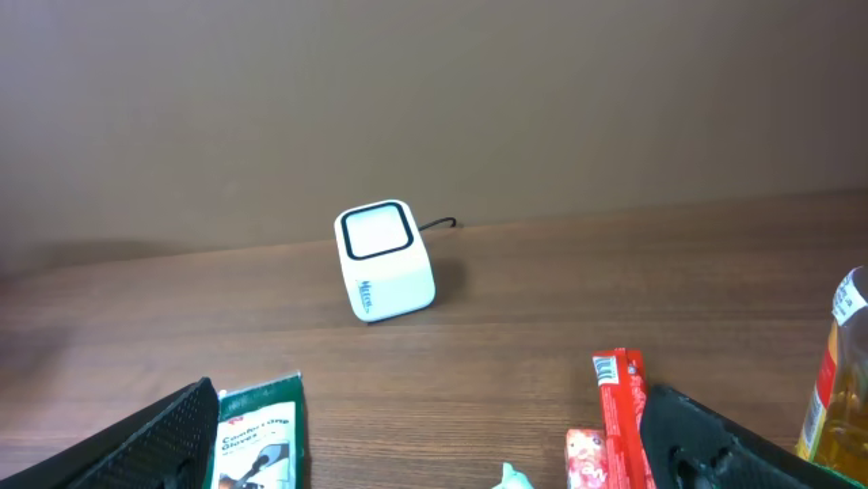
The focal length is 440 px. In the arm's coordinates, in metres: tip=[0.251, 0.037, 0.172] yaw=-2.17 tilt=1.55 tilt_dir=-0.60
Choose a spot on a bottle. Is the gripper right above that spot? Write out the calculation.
Bottle: pixel (833, 439)
Going straight down, the gripper lands: below the image
Error right in the image ≈ 0.160 m
Error up in the image ≈ 0.067 m
Image right, in the arm's axes = (cos(yaw), sin(yaw)) = (cos(-2.17), sin(-2.17)) = (-0.564, -0.826)
Image up, in the arm's axes = (-sin(yaw), cos(yaw)) = (0.826, -0.564)
Move = error right · image right + error up · image up = 0.160 · (-0.564, -0.826) + 0.067 · (0.826, -0.564) = (-0.035, -0.170) m
Goal = tip + move = (0.251, 0.037) + (-0.035, -0.170) = (0.216, -0.133) m
Length of the move = √((-0.035)² + (-0.170)²) = 0.174 m
Lined up (within 0.02 m)? 0.174 ≥ 0.02, so no
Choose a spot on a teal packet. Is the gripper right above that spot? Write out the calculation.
Teal packet: pixel (258, 454)
Going straight down, the gripper lands: below the image
Error right in the image ≈ -0.164 m
Error up in the image ≈ 0.158 m
Image right, in the arm's axes = (cos(yaw), sin(yaw)) = (cos(-2.17), sin(-2.17)) = (-0.564, -0.826)
Image up, in the arm's axes = (-sin(yaw), cos(yaw)) = (0.826, -0.564)
Move = error right · image right + error up · image up = -0.164 · (-0.564, -0.826) + 0.158 · (0.826, -0.564) = (0.223, 0.046) m
Goal = tip + move = (0.251, 0.037) + (0.223, 0.046) = (0.474, 0.083) m
Length of the move = √(0.223² + 0.046²) = 0.228 m
Lined up (within 0.02 m)? 0.228 ≥ 0.02, so no
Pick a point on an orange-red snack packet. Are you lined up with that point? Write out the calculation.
Orange-red snack packet: pixel (619, 366)
Going straight down, the gripper lands: below the image
Error right in the image ≈ 0.104 m
Error up in the image ≈ 0.162 m
Image right, in the arm's axes = (cos(yaw), sin(yaw)) = (cos(-2.17), sin(-2.17)) = (-0.564, -0.826)
Image up, in the arm's axes = (-sin(yaw), cos(yaw)) = (0.826, -0.564)
Move = error right · image right + error up · image up = 0.104 · (-0.564, -0.826) + 0.162 · (0.826, -0.564) = (0.075, -0.177) m
Goal = tip + move = (0.251, 0.037) + (0.075, -0.177) = (0.326, -0.140) m
Length of the move = √(0.075² + (-0.177)²) = 0.192 m
Lined up (within 0.02 m)? 0.192 ≥ 0.02, so no
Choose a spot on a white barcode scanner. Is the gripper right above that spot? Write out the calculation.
White barcode scanner: pixel (381, 246)
Going straight down, the gripper lands: below the image
Error right in the image ≈ -0.074 m
Error up in the image ≈ 0.349 m
Image right, in the arm's axes = (cos(yaw), sin(yaw)) = (cos(-2.17), sin(-2.17)) = (-0.564, -0.826)
Image up, in the arm's axes = (-sin(yaw), cos(yaw)) = (0.826, -0.564)
Move = error right · image right + error up · image up = -0.074 · (-0.564, -0.826) + 0.349 · (0.826, -0.564) = (0.330, -0.136) m
Goal = tip + move = (0.251, 0.037) + (0.330, -0.136) = (0.581, -0.099) m
Length of the move = √(0.330² + (-0.136)²) = 0.357 m
Lined up (within 0.02 m)? 0.357 ≥ 0.02, so no
